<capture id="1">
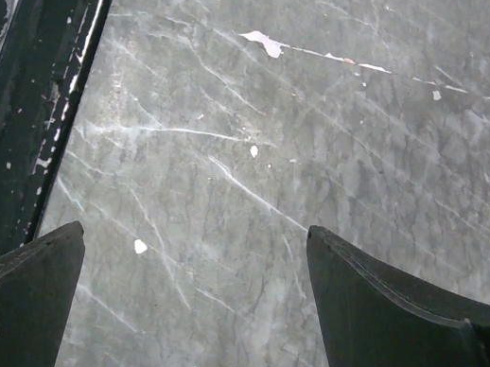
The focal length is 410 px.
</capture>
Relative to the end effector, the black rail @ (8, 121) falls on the left.
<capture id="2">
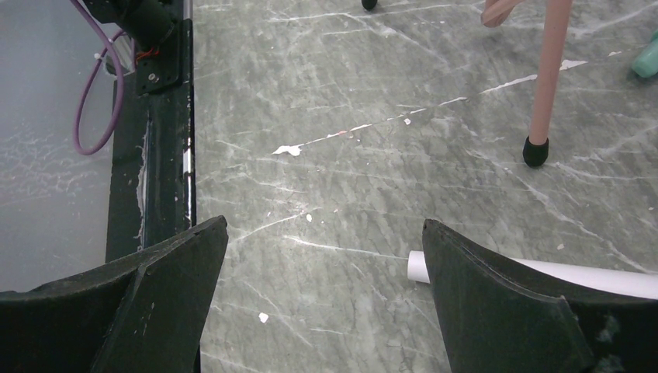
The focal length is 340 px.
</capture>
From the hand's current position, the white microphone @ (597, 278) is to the right.
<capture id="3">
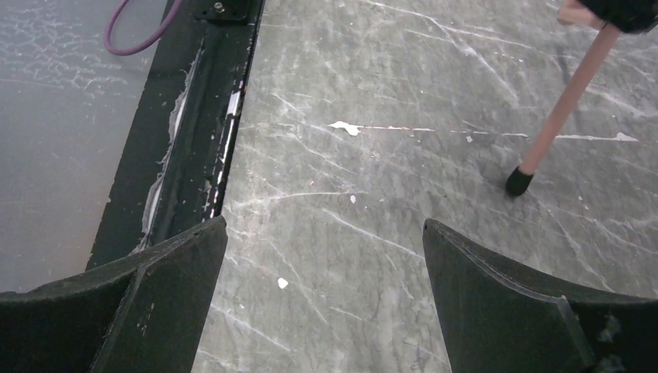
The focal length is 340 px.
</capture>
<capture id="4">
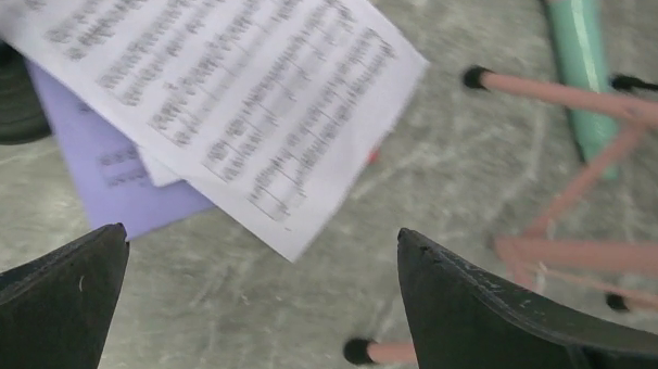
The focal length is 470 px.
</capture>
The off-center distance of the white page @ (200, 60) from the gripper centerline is 5 centimeters left.
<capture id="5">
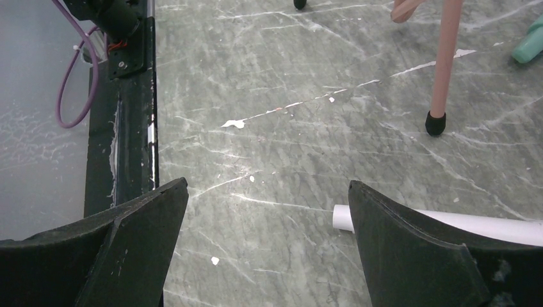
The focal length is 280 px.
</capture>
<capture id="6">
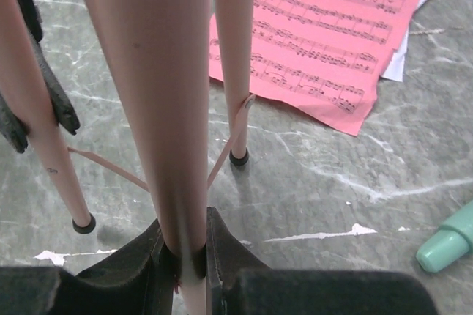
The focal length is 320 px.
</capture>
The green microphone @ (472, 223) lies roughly 25 centimeters from the fingertips.
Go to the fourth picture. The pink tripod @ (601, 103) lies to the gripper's right.
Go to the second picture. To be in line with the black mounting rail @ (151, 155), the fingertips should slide 23 centimeters left.
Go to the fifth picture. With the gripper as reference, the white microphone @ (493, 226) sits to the right.
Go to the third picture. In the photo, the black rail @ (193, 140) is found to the left of the gripper.
